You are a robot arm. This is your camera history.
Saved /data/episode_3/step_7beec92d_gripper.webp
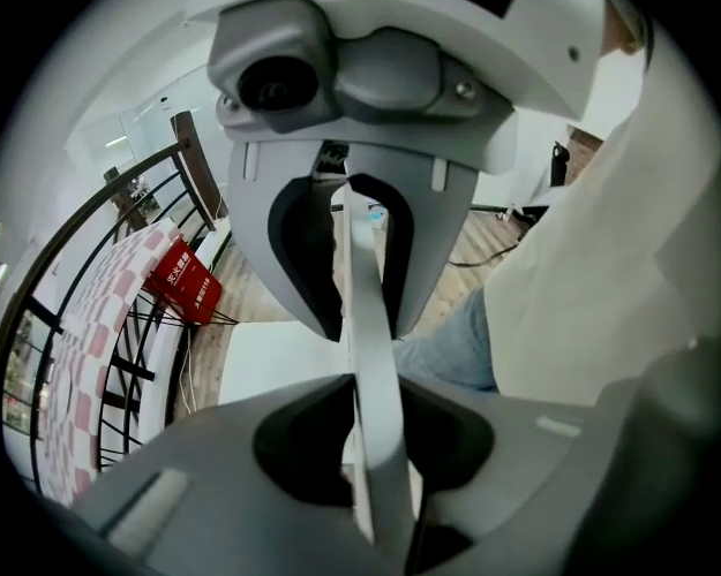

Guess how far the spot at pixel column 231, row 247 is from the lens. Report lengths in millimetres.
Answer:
1355
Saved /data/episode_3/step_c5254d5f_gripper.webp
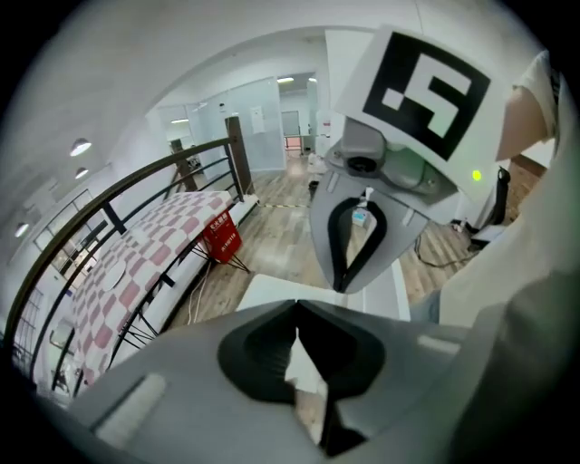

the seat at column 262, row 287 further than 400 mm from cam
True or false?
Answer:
True
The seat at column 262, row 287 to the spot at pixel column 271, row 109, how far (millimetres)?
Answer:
3653
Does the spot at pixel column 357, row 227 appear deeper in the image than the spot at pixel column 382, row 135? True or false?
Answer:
True
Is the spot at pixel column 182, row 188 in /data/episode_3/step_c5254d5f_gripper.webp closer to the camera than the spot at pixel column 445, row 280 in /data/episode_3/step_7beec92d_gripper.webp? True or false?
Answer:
False
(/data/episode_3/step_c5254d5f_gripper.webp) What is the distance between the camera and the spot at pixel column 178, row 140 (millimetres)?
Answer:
1759
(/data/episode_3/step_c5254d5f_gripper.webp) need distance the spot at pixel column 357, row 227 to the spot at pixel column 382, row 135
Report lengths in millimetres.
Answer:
1608
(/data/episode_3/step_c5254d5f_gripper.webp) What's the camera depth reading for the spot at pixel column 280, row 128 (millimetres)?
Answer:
2792
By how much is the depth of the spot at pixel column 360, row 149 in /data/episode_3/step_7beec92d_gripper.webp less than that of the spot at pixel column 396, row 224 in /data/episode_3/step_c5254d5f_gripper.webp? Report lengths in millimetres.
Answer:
45
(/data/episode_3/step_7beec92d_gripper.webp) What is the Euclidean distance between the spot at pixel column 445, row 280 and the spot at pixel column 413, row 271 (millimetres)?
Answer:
1201
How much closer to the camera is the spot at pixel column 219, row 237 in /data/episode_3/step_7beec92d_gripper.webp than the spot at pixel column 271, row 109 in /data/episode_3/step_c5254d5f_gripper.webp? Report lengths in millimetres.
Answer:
1201
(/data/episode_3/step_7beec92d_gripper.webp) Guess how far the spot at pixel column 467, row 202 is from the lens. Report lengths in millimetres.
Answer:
65
